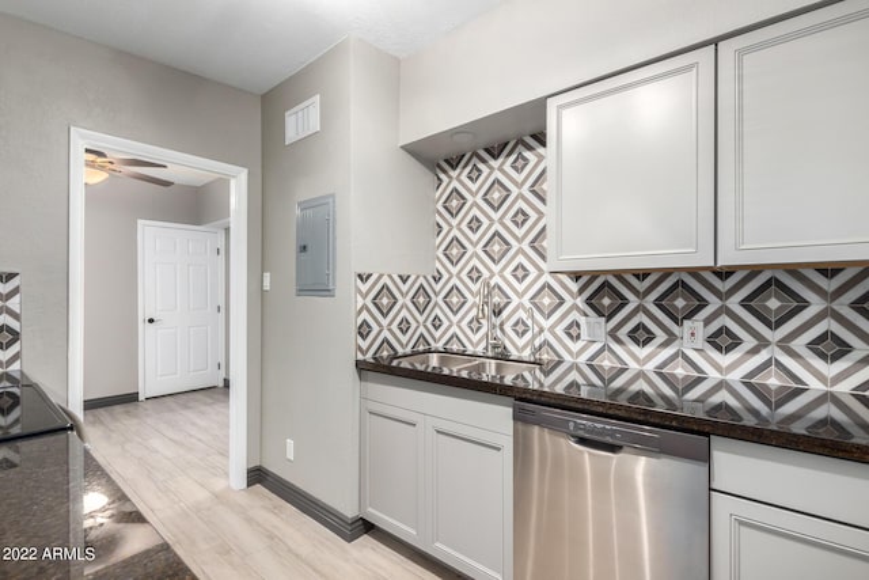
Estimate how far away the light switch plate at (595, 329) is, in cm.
210.4
